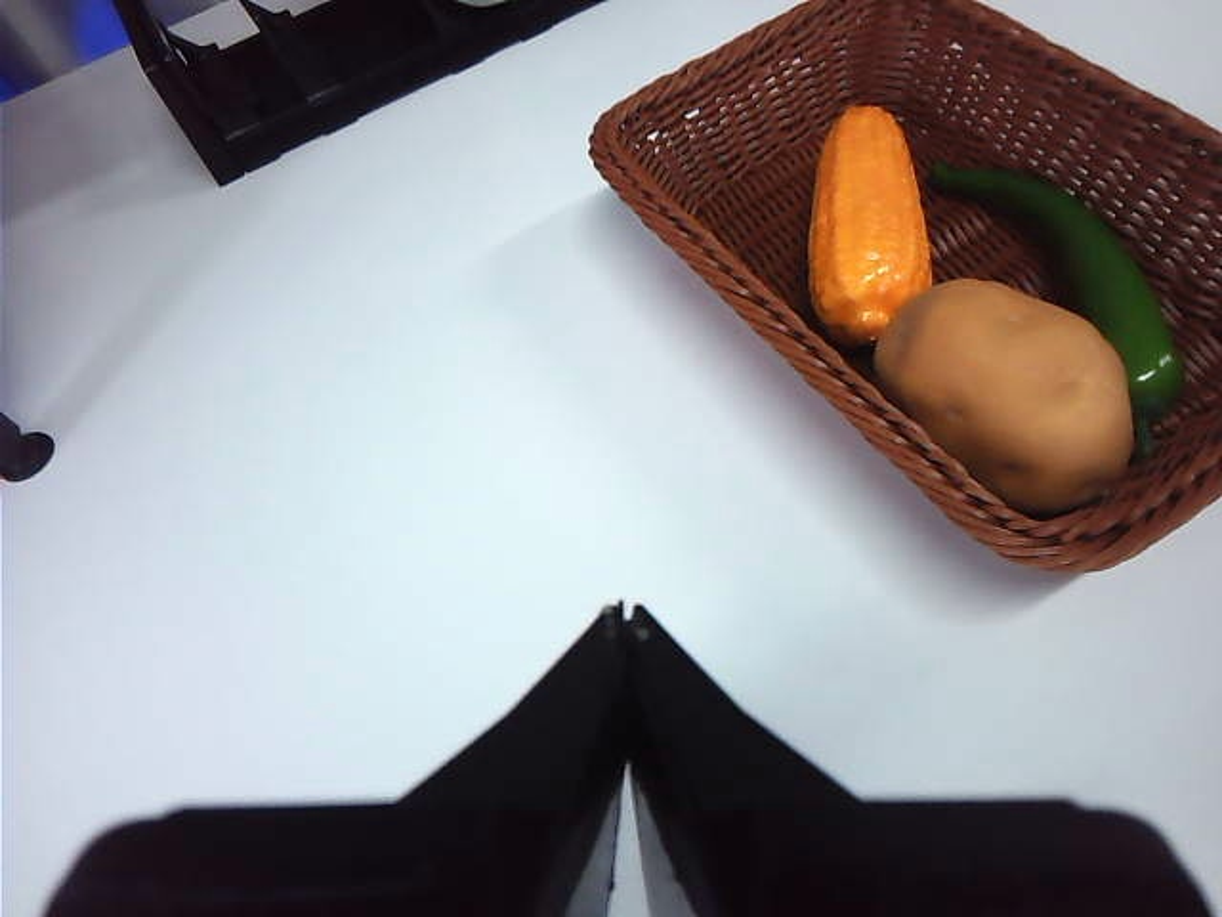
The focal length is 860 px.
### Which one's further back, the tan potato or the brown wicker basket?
brown wicker basket

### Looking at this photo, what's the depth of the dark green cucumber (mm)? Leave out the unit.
355

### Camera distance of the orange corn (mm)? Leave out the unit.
356

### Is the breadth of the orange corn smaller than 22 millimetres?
No

